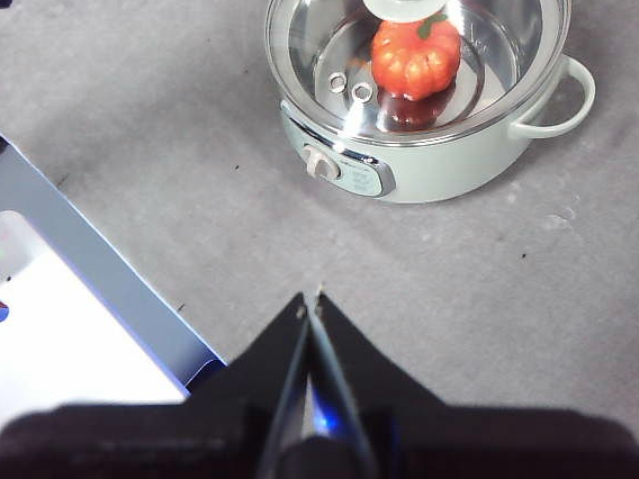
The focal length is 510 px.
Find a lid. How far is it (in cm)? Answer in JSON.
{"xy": [324, 7], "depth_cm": 48.2}
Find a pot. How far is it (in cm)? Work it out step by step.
Position in the image: (437, 164)
Opposite edges: (271, 71), (591, 71)
Size in pixels = 591 - 271 = 320 px
Real size: about 24.3 cm
Distance = focal length * real size / size in pixels = 510 * 24.3 / 320 = 38.7 cm
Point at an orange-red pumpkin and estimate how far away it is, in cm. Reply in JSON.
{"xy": [416, 56], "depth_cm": 42.8}
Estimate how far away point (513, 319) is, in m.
0.44
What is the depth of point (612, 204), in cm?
46.0
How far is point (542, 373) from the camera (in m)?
0.42
